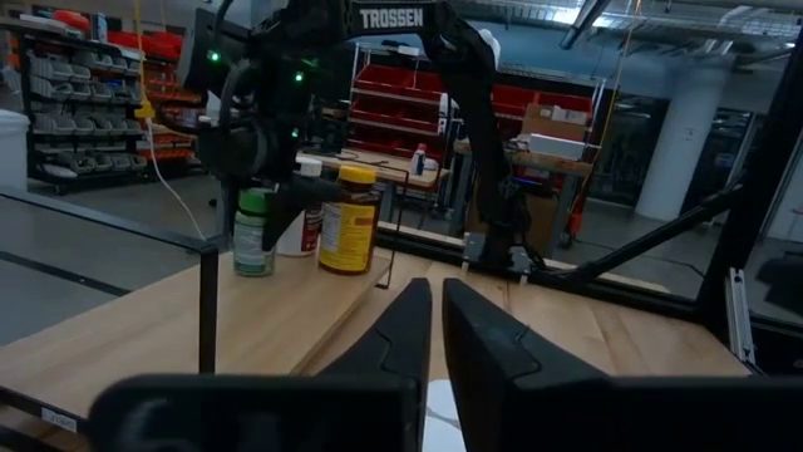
forward end effector travel left to the green bottle: 34.1 cm
the green bottle lateral side relative to the gripper: left
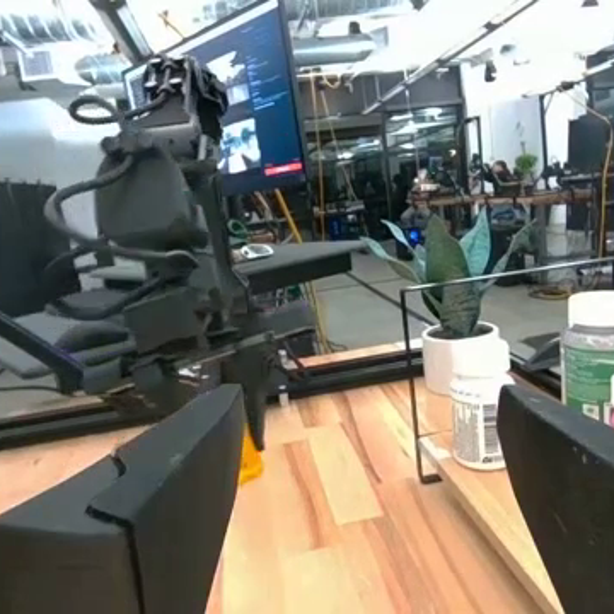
forward end effector travel left to the bottle near [483, 403]: 26.1 cm
the bottle near [483, 403] lateral side relative to the gripper: right
